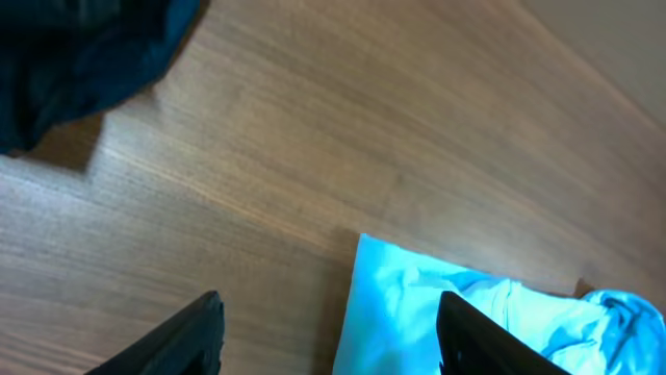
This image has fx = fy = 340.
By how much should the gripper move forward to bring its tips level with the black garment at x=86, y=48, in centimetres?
15.8 cm
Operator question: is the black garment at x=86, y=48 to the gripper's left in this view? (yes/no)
yes
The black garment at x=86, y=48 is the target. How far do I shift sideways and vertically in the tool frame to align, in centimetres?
left: 15.6 cm; up: 5.9 cm
